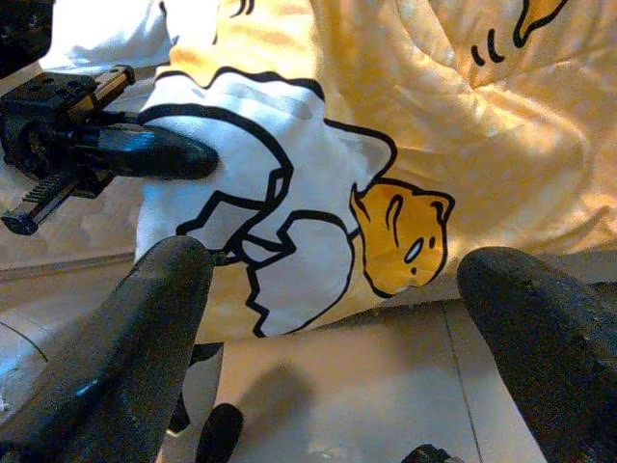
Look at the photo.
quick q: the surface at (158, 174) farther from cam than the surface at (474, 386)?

nope

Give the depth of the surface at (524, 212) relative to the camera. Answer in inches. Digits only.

15.2

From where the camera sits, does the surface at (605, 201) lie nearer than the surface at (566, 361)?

nope

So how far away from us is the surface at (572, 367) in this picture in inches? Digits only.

2.5

